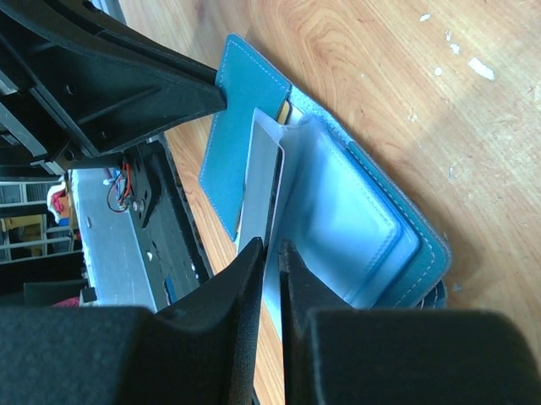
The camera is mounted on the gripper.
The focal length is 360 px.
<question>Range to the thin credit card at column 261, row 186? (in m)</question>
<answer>0.159 meters</answer>
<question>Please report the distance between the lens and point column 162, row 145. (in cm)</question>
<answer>35.4 centimeters</answer>
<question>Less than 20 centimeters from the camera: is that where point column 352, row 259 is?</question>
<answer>yes</answer>
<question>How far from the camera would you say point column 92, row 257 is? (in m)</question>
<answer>0.735 meters</answer>
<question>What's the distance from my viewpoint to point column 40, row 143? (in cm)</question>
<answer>19.2 centimeters</answer>
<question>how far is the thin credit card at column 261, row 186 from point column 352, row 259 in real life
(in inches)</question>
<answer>2.1 inches</answer>
